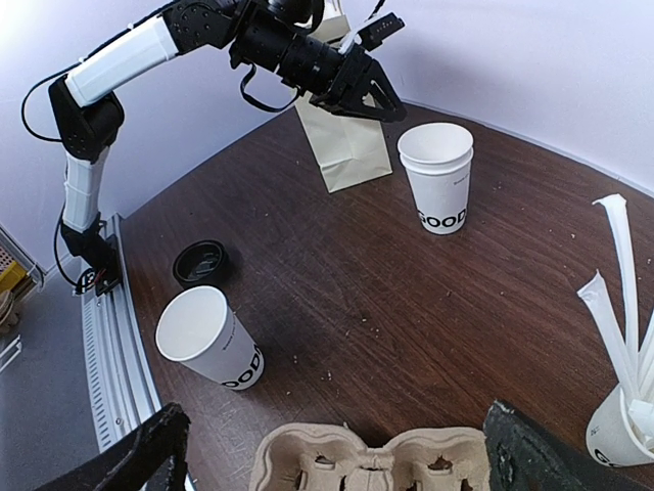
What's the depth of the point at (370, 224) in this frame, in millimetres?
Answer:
Looks like 498 millimetres.
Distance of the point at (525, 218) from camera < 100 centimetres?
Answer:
yes
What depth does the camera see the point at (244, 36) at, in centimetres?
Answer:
30.6 centimetres.
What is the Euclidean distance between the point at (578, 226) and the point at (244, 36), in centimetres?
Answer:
~46.5 centimetres
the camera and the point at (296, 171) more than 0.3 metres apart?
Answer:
yes
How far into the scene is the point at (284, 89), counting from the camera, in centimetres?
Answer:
About 92.2 centimetres.
